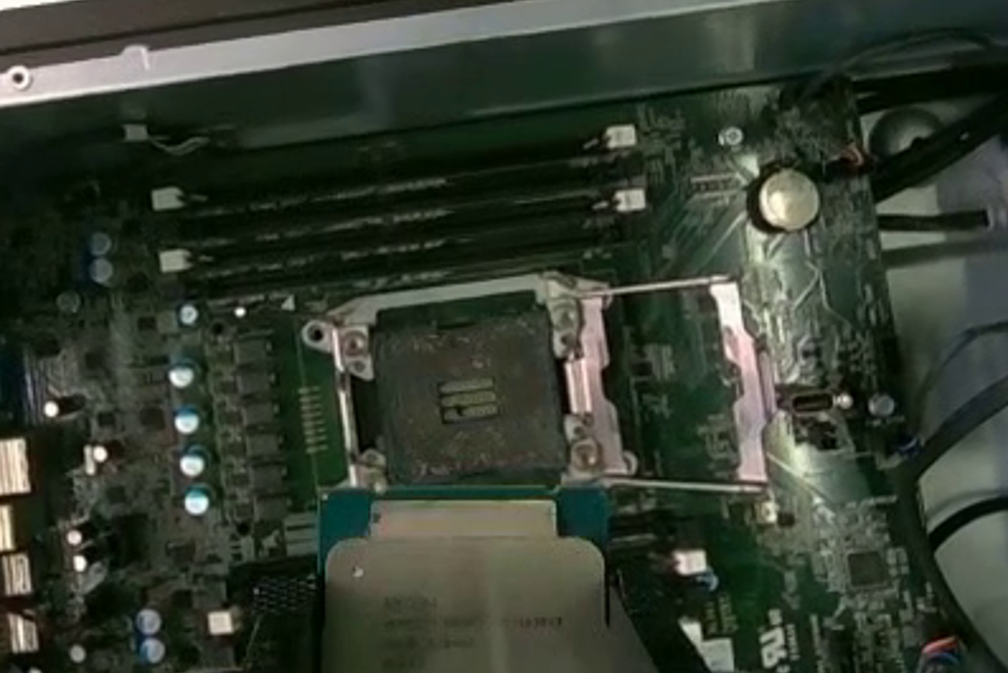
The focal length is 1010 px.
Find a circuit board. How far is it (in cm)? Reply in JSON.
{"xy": [145, 323], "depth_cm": 33.6}
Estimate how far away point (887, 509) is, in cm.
32.8
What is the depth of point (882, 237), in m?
0.35
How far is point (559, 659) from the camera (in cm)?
15.3
